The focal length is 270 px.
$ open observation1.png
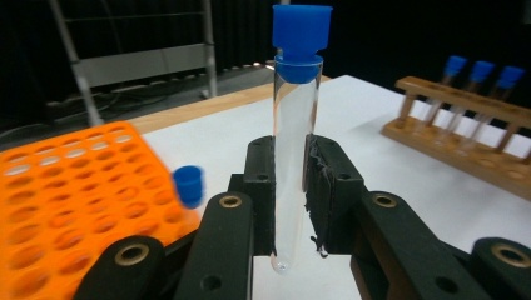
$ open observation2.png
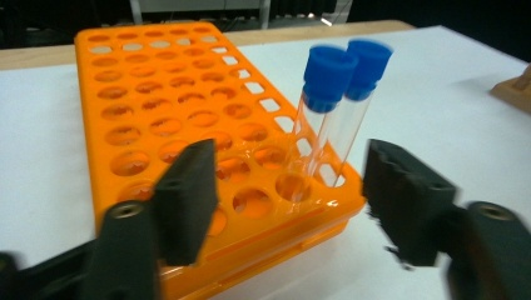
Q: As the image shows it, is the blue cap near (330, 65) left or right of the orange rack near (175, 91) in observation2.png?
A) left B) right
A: B)
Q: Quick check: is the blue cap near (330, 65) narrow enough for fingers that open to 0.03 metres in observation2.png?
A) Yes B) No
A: A)
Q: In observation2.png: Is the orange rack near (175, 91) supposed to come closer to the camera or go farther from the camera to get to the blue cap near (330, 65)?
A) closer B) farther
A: A)
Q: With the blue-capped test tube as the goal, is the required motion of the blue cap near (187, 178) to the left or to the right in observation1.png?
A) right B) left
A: A)
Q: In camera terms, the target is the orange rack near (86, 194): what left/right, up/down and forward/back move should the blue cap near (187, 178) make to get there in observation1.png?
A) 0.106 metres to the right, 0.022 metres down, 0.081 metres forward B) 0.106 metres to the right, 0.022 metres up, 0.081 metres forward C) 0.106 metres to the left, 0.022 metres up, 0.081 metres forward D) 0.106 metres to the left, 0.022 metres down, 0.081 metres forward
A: D)
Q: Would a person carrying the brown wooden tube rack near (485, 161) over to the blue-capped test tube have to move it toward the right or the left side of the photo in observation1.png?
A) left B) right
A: A)
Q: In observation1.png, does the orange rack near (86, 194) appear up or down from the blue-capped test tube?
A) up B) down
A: B)
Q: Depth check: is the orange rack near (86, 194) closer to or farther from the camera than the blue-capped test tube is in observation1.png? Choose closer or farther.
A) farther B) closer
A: A)
